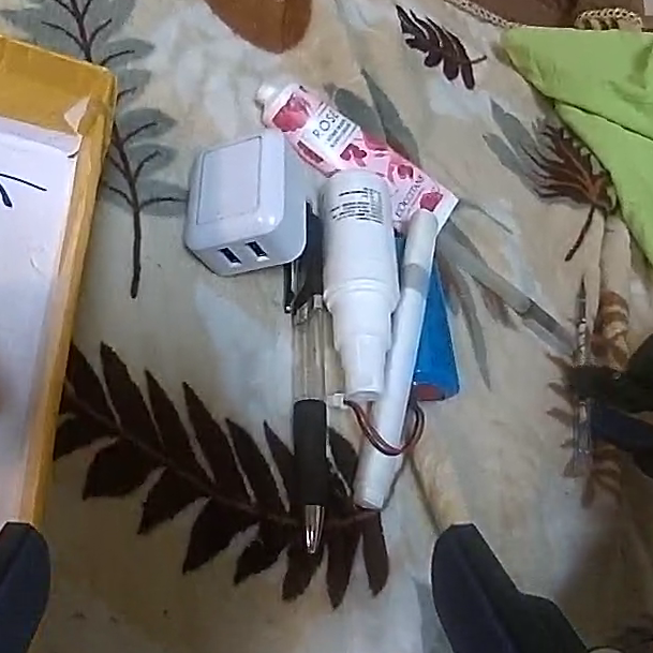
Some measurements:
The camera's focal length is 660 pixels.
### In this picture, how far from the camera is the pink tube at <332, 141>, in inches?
10.8 inches

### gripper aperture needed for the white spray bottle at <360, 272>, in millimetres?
29 millimetres

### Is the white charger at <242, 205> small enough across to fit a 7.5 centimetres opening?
Yes

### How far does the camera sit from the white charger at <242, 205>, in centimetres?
22.0 centimetres

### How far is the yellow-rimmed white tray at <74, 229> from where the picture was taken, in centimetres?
17.5 centimetres

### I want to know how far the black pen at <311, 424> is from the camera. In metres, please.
0.225 metres

